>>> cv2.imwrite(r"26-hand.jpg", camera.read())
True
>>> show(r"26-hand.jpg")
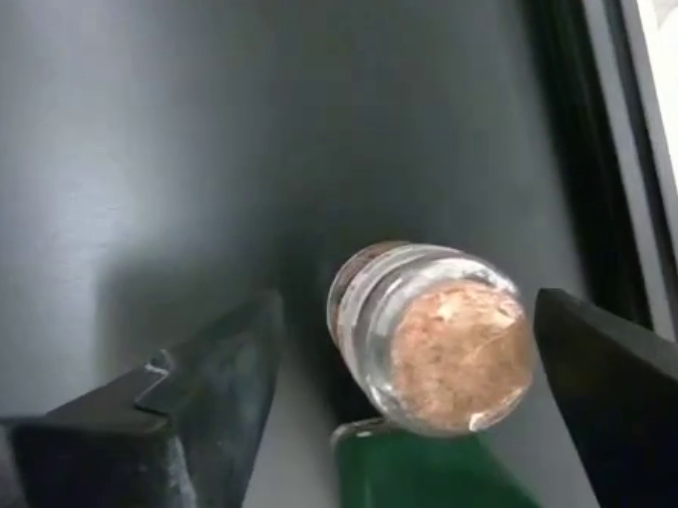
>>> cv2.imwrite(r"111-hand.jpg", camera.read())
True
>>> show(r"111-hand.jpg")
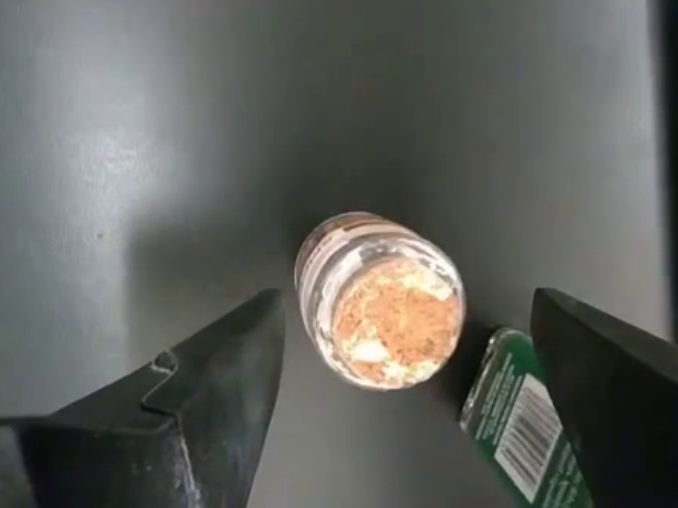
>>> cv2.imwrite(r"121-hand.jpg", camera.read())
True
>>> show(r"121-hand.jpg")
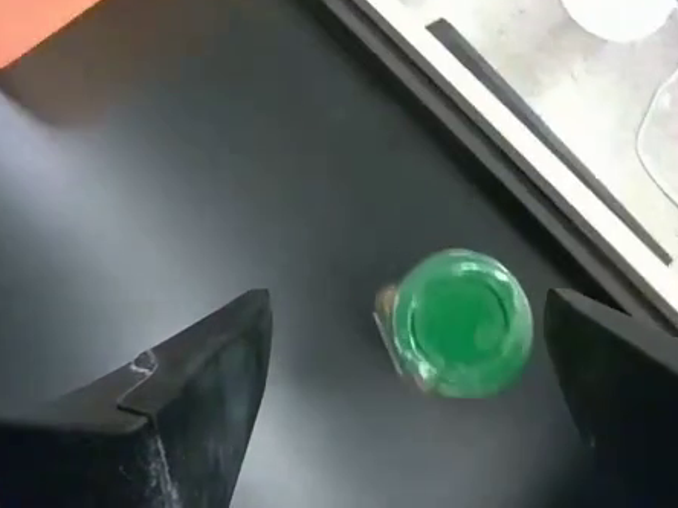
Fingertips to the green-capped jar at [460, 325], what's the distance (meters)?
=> approx 0.057 meters
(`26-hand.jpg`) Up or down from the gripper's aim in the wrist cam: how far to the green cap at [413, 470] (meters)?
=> It's 0.047 meters down.
